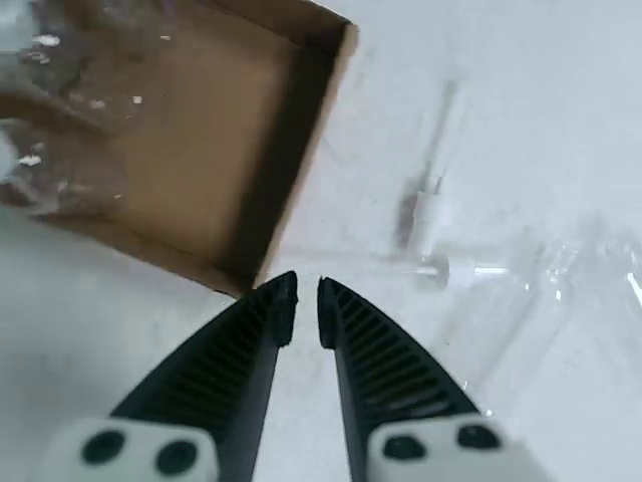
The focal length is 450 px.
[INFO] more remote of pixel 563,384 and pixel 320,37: pixel 563,384
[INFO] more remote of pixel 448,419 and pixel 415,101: pixel 415,101
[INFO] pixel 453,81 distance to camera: 11.3 inches
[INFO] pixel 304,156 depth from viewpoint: 11.1 inches
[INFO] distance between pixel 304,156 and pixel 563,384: 9.0 inches
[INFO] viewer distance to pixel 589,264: 11.9 inches
